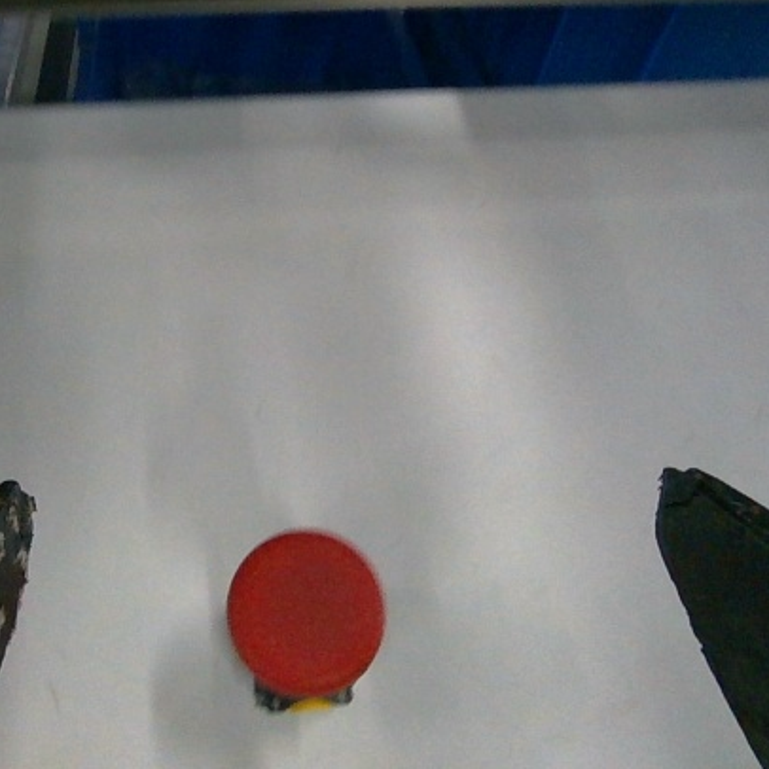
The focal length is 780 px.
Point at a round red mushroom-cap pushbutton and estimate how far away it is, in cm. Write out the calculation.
Pixel: (304, 599)
Edge pixels: (305, 531), (305, 696)
Apparent span = 696 − 531 = 165 px
True span ≈ 3.6 cm
Depth = focal length × true span ÷ apparent span = 780 × 3.6 ÷ 165 = 17.0 cm
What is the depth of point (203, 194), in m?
0.333
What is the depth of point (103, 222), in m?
0.323
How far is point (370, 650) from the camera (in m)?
0.176
